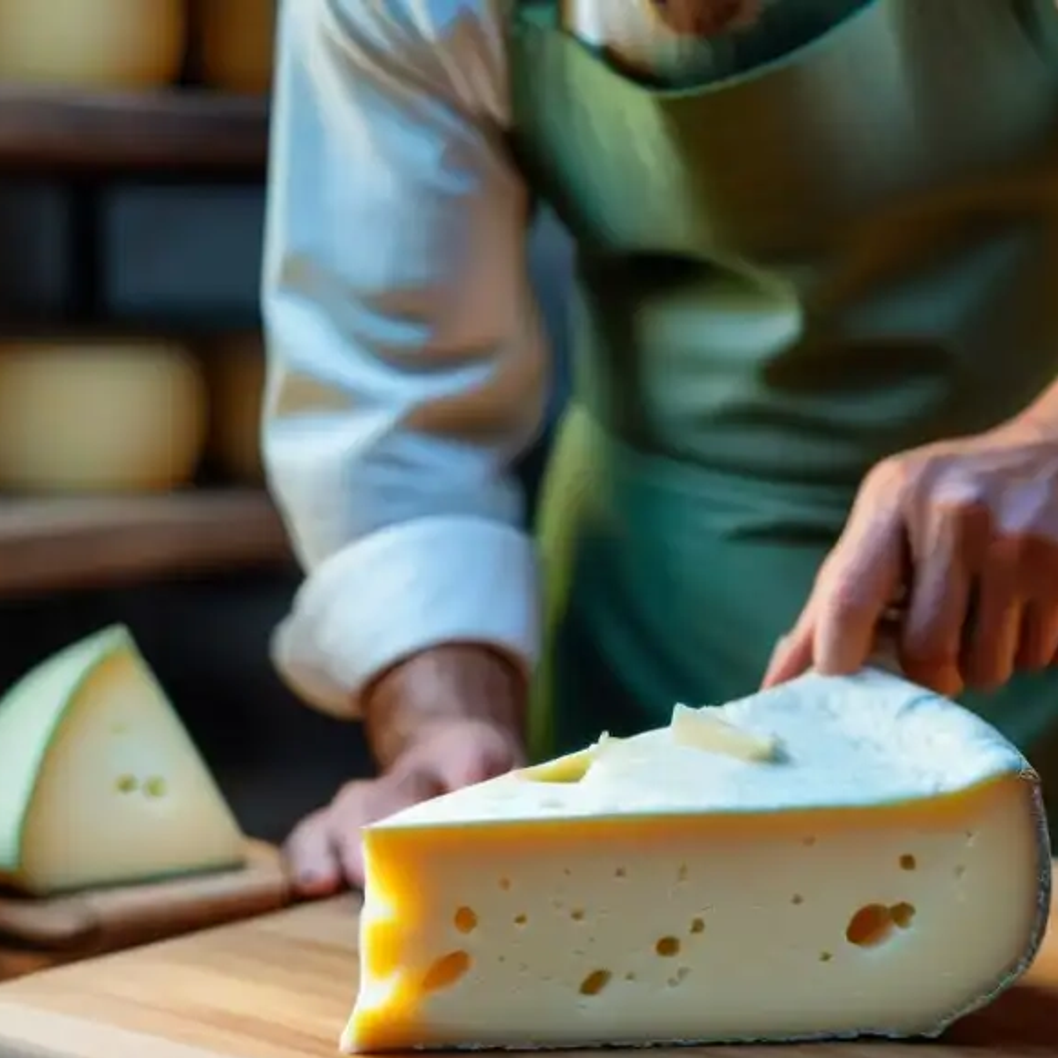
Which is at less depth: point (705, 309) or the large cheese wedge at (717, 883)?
The large cheese wedge at (717, 883).
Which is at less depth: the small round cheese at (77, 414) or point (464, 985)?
Point (464, 985).
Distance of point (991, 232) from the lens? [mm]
1568 mm.
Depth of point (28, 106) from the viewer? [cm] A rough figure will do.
209 cm.
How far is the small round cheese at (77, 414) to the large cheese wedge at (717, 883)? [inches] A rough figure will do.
38 in.
